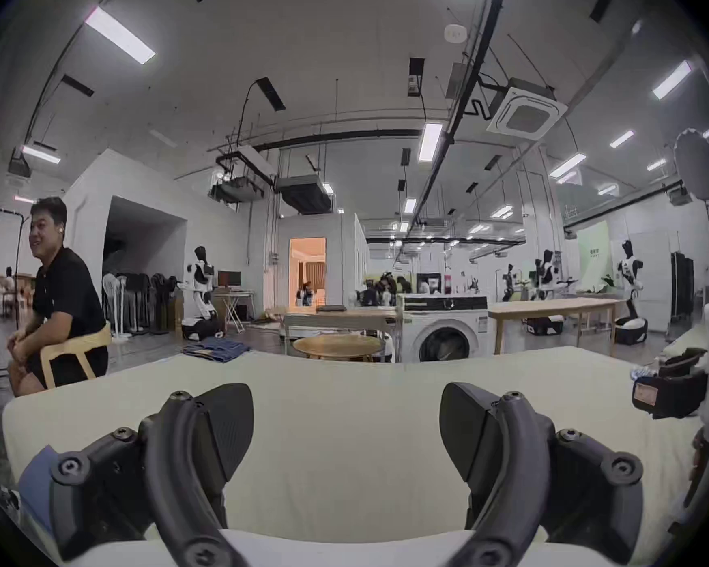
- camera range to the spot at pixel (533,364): 29.8 in.
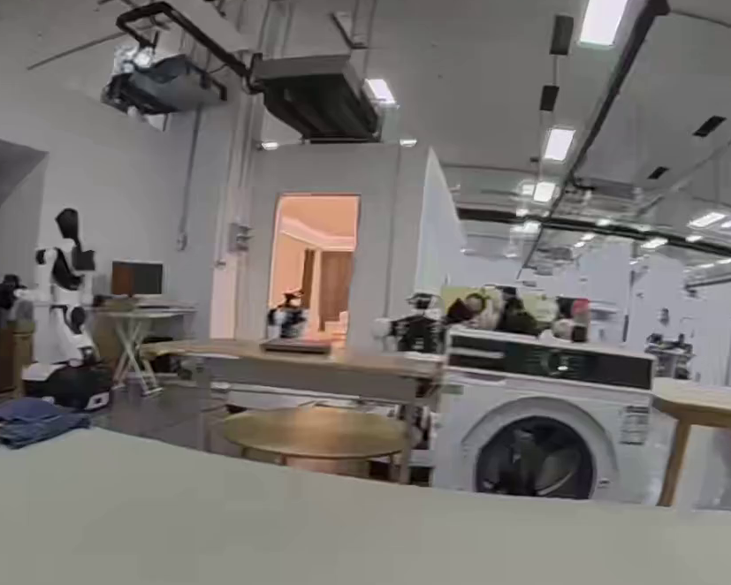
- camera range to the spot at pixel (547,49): 279.5 in.
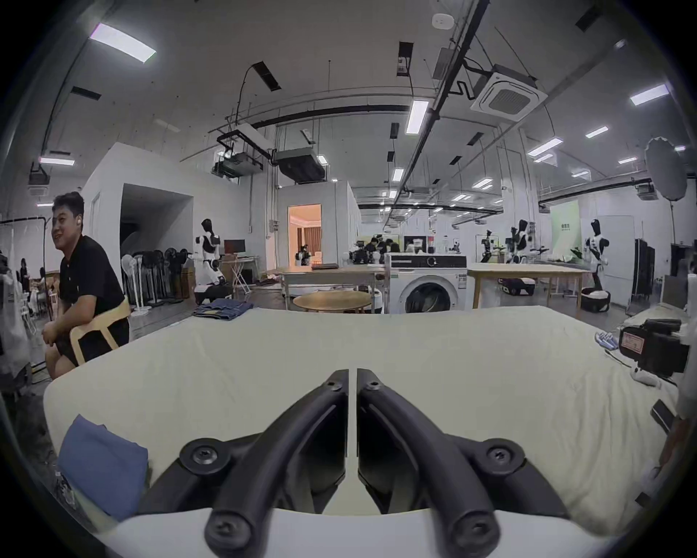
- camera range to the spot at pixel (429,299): 58.2 in.
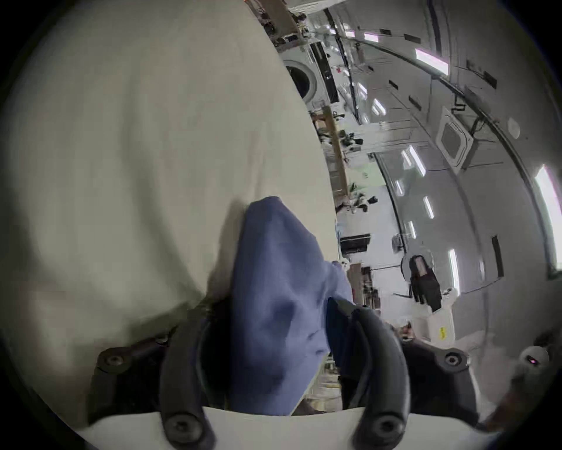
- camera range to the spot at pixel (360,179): 194.4 in.
